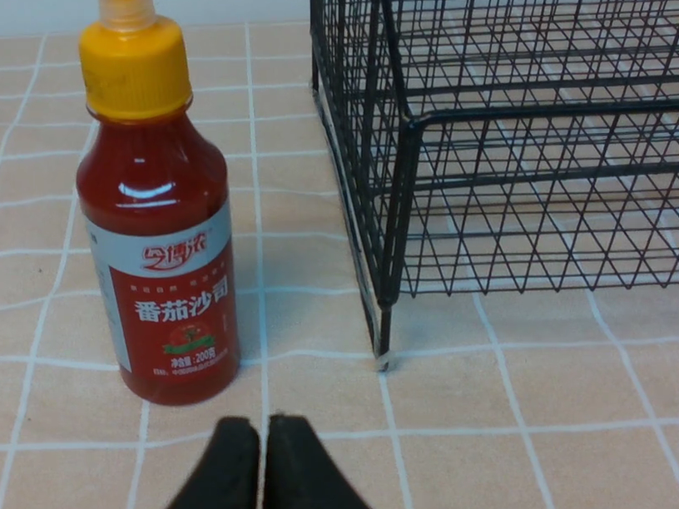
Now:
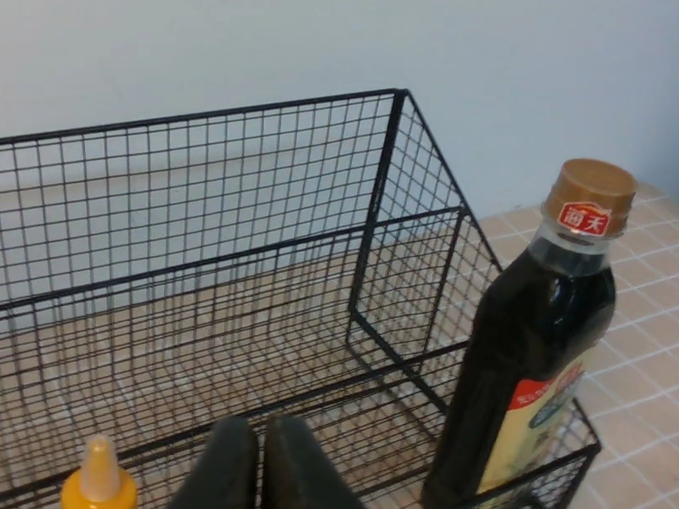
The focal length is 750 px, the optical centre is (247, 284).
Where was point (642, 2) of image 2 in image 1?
out of view
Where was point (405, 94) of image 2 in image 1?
out of view
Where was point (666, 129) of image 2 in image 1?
out of view
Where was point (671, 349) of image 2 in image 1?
out of view
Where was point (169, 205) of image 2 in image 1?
out of view
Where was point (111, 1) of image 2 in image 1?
out of view
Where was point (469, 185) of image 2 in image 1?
out of view
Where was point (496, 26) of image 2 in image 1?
out of view
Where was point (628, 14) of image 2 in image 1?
out of view
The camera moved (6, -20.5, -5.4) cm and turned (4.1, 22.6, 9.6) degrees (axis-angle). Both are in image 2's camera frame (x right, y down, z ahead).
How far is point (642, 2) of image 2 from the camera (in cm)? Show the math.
Match in image 1: out of view, so can't triangulate
Estimated depth ~ 74.1 cm
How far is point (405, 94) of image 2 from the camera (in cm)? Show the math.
Match in image 1: out of view, so can't triangulate
Estimated depth ~ 59.4 cm
